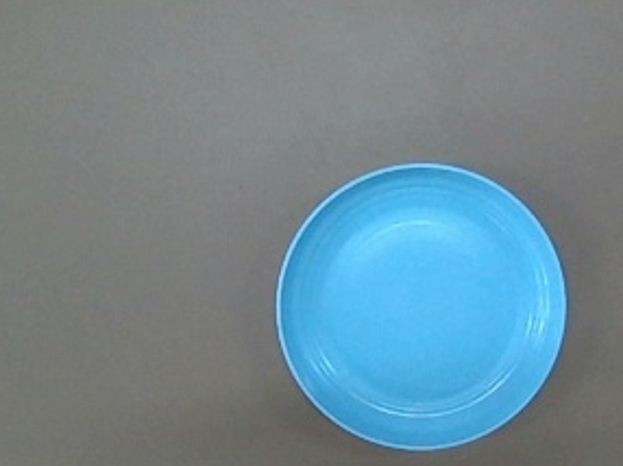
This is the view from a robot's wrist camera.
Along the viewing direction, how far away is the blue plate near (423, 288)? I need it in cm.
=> The depth is 59.2 centimetres.
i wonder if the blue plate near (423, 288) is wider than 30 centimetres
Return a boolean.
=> false
